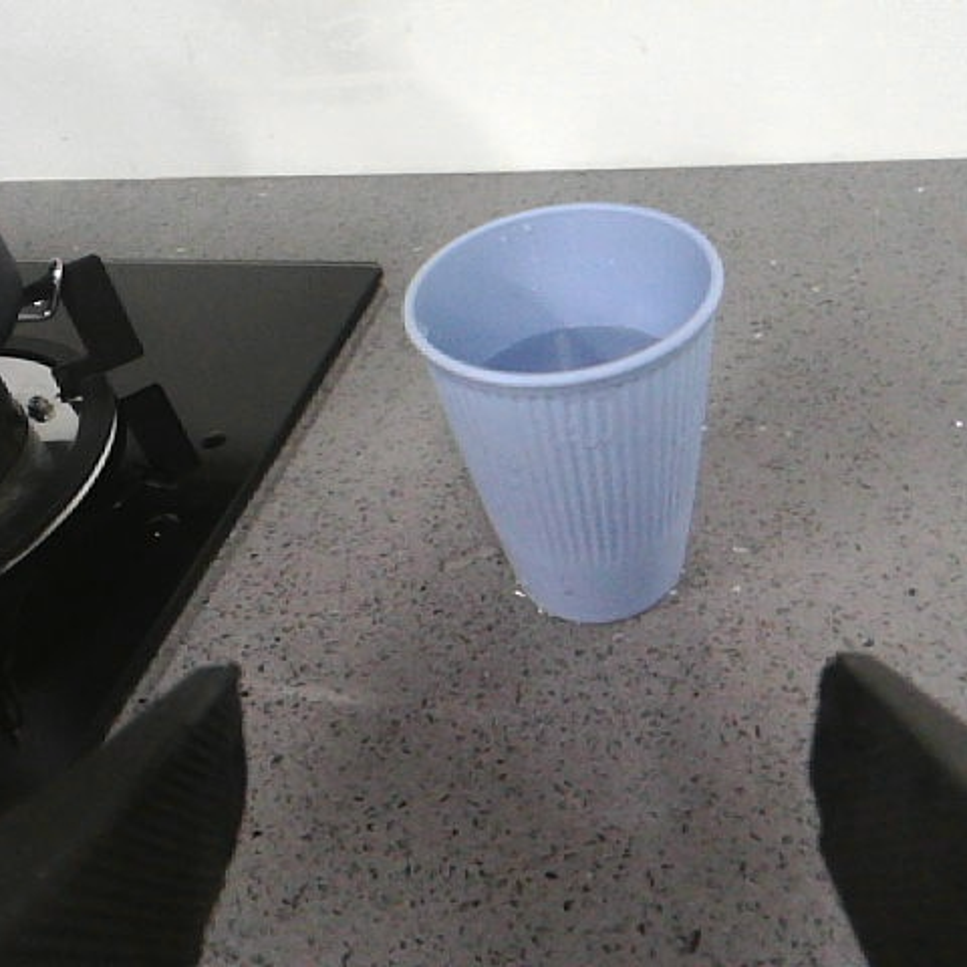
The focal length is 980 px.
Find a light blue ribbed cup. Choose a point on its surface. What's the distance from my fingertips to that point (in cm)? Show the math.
Where the fingertips would meet: at (545, 730), depth: about 11.7 cm
Light blue ribbed cup: at (561, 323), depth: about 28.0 cm
Ahead = object depth - fingertip depth = 28.0 - 11.7 = 16.3 cm
Right of the fingertips: about 0.5 cm
Down from the fingertips: about -7.1 cm
Distance = sqrt(ahead^2 + right^2 + down^2) = sqrt(16.3^2 + 0.5^2 + (-7.1)^2) = 17.8 cm
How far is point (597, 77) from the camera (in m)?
0.491
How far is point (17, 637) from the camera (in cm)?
32.4
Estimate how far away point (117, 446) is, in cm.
39.1
